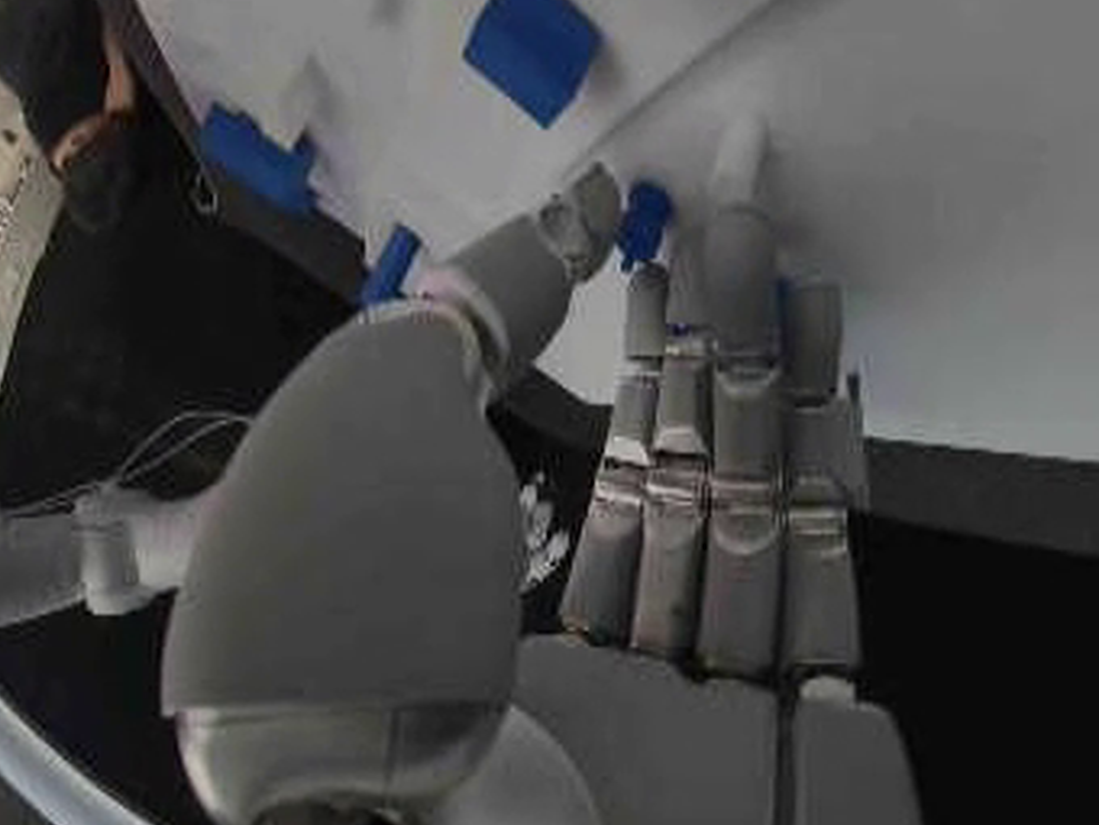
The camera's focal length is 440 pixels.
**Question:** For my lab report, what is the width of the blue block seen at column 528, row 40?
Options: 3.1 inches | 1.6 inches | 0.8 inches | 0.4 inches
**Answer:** 0.8 inches

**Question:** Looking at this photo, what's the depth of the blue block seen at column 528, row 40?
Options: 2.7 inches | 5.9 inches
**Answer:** 2.7 inches

